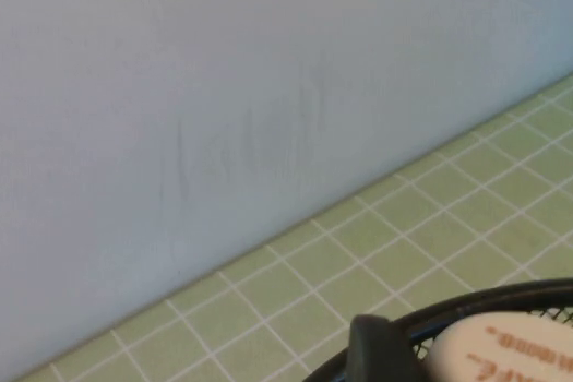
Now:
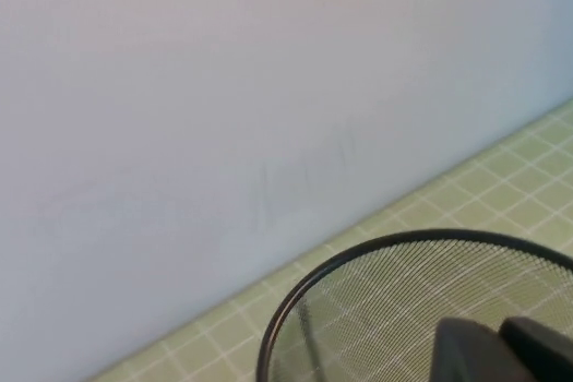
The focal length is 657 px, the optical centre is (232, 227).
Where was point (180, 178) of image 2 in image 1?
[13, 125]
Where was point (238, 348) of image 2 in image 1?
out of view
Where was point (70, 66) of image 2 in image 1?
out of view
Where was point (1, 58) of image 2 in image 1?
out of view
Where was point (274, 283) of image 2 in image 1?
[185, 304]
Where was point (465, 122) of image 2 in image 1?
[478, 75]
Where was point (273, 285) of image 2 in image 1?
[183, 308]
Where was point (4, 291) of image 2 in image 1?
out of view
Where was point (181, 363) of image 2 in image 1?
out of view
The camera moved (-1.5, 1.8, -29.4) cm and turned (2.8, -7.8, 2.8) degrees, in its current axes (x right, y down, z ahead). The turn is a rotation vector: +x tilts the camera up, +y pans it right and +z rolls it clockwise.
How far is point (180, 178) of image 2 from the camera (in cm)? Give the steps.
Match in image 1: (13, 125)
Lens distortion: small
Corrected for the turn = (13, 125) rotated by (-2.8, 7.8, -2.8) degrees = (106, 169)
Parallax in x = 106 - 180 = -74 px
Pixels from centre = 106 - 232 = -126 px
Depth = (focal length · move right - pixels from centre · move ahead) / parallax = (657 · (-1.5) - (-126) · (-29.4)) / (-74) = (-985.5 - 3704.4) / (-74) = -4689.9 / (-74) = 63.4 cm
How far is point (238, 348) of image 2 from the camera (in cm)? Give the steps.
Match in image 1: out of view, so can't triangulate
Estimated depth ≈ 75.0 cm
